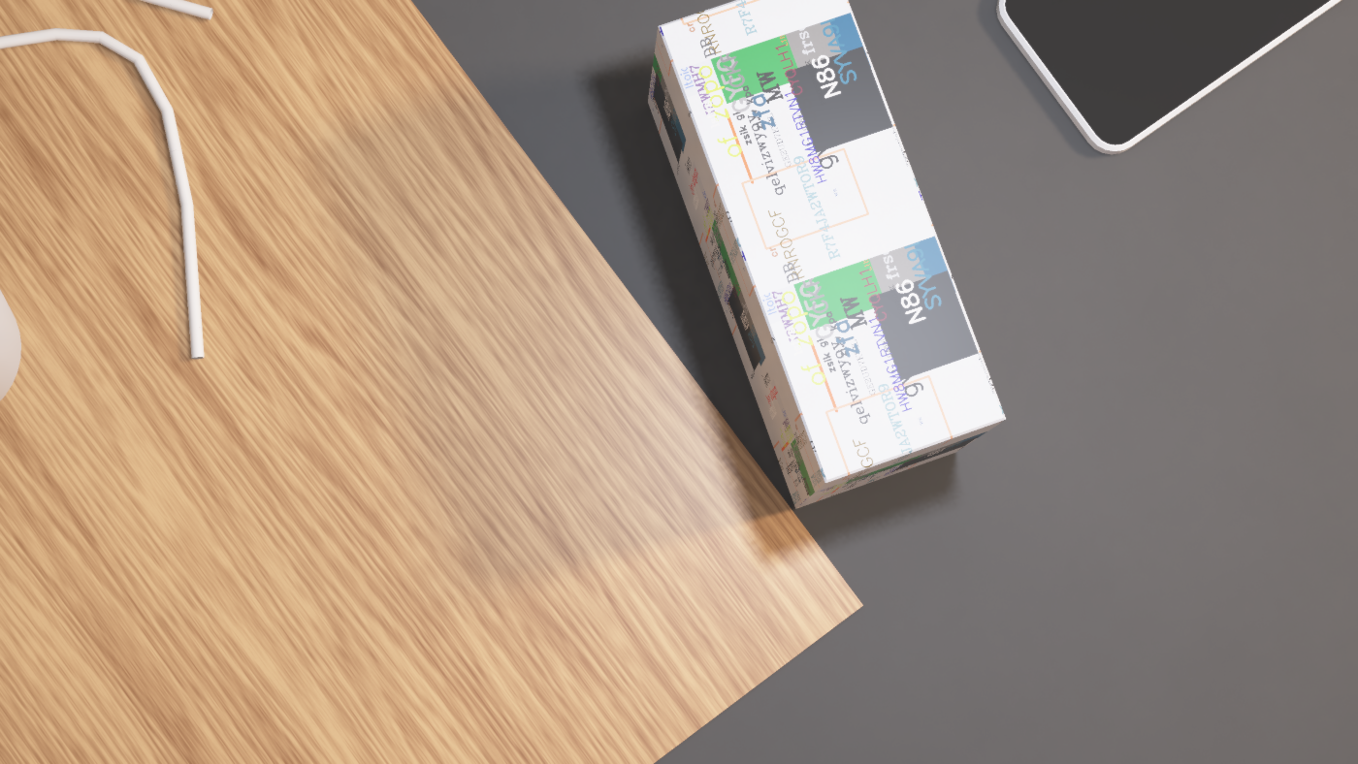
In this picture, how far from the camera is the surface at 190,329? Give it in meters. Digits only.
0.83

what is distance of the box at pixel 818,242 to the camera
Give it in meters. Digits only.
0.75

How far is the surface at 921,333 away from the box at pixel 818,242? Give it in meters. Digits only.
0.05

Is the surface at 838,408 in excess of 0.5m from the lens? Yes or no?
yes

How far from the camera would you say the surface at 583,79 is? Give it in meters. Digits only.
0.85

